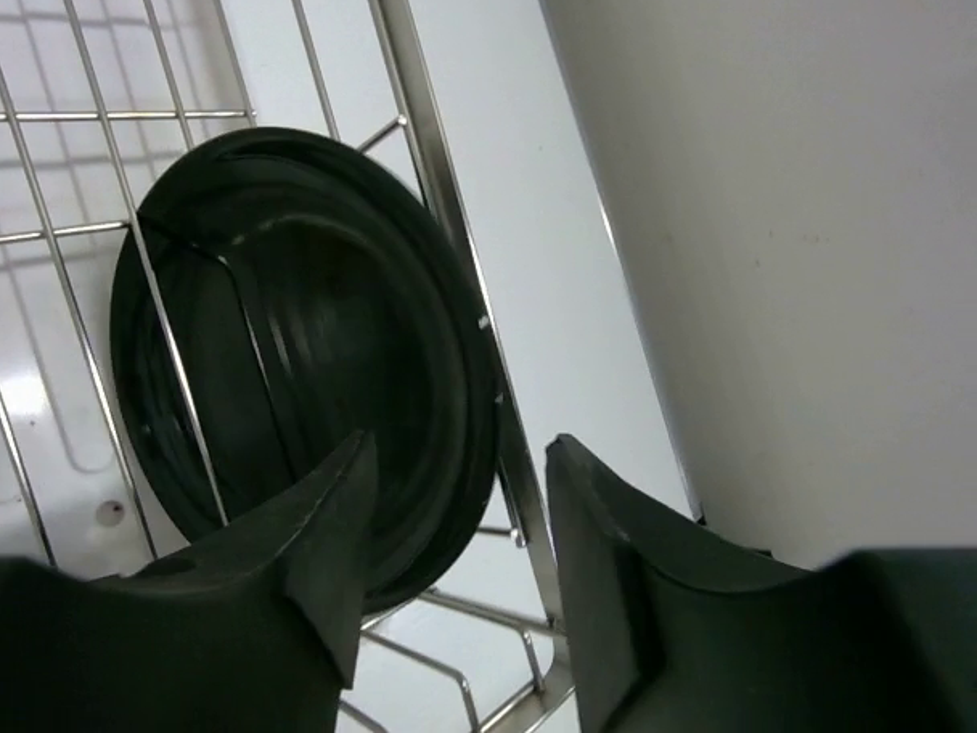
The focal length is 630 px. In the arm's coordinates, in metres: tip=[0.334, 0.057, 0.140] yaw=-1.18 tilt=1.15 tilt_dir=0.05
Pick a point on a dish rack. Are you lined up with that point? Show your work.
Dish rack: pixel (29, 407)
Spot straight below the gripper: (252, 458)
Error right in the image ~ -0.081 m
Error up in the image ~ 0.017 m
Image right, in the arm's axes = (cos(yaw), sin(yaw)) = (cos(-1.18), sin(-1.18)) = (0.381, -0.925)
Image up, in the arm's axes = (-sin(yaw), cos(yaw)) = (0.925, 0.381)
Move = error right * image right + error up * image up = -0.081 * (0.381, -0.925) + 0.017 * (0.925, 0.381) = (-0.015, 0.081) m
New position = tip + move = (0.334, 0.057) + (-0.015, 0.081) = (0.319, 0.138) m
Length of the move = sqrt((-0.015)**2 + 0.081**2) = 0.082 m
Lined up (within 0.02 m)? 0.082 >= 0.02, so no
